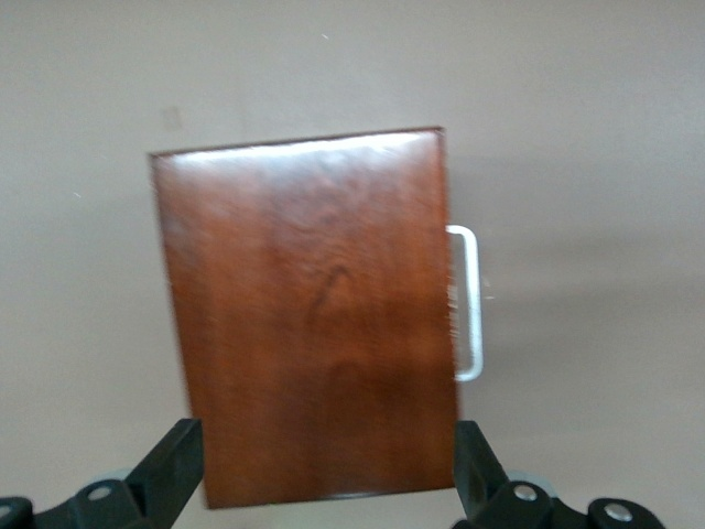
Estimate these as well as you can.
true distance the surface at (x=393, y=399) to the surface at (x=514, y=473) ... 0.361 meters
real distance the surface at (x=169, y=225) to the surface at (x=79, y=344) ... 0.355 meters
range the surface at (x=300, y=453) to the surface at (x=576, y=486) ... 0.481 meters
the surface at (x=88, y=449) or the surface at (x=300, y=453) farther away ... the surface at (x=88, y=449)
depth offset the surface at (x=576, y=486) relative to the surface at (x=393, y=399) ... 0.243 meters
closer to viewer the surface at (x=169, y=225) vs the surface at (x=514, y=473) ... the surface at (x=169, y=225)
